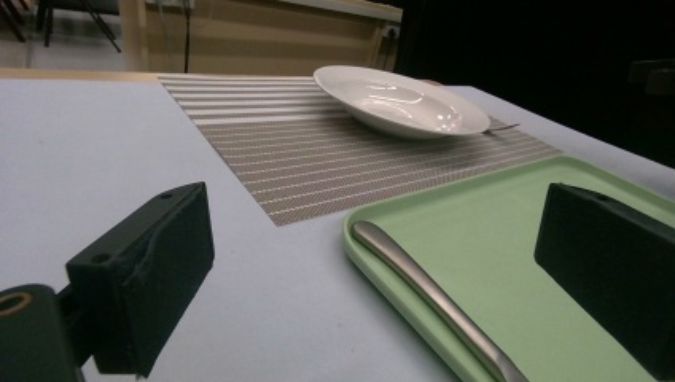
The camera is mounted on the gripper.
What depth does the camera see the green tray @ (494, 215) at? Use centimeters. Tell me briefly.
Along the camera's viewing axis, the green tray @ (494, 215) is 28.0 cm out.
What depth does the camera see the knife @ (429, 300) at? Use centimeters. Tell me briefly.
Along the camera's viewing axis, the knife @ (429, 300) is 18.0 cm out.
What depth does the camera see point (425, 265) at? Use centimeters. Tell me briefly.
Along the camera's viewing axis, point (425, 265) is 21.2 cm out.
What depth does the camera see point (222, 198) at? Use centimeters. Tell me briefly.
Along the camera's viewing axis, point (222, 198) is 22.9 cm out.
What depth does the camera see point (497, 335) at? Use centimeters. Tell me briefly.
Along the camera's viewing axis, point (497, 335) is 17.7 cm out.
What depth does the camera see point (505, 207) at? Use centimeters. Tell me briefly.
Along the camera's viewing axis, point (505, 207) is 29.7 cm out.
